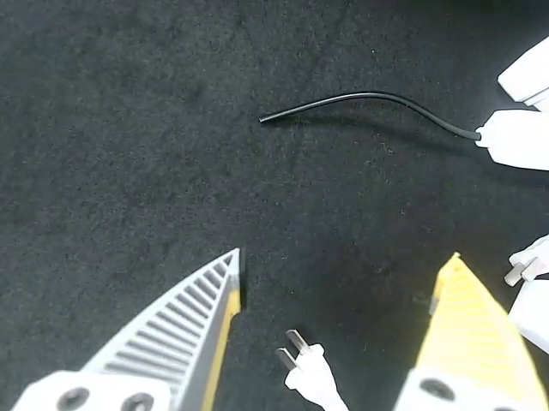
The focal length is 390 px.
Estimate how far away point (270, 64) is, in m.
0.225
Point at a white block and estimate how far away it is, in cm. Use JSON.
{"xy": [519, 137], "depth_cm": 21.2}
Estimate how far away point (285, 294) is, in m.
0.202
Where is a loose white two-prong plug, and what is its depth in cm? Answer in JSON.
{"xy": [306, 378], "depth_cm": 18.5}
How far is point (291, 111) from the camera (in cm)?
21.9
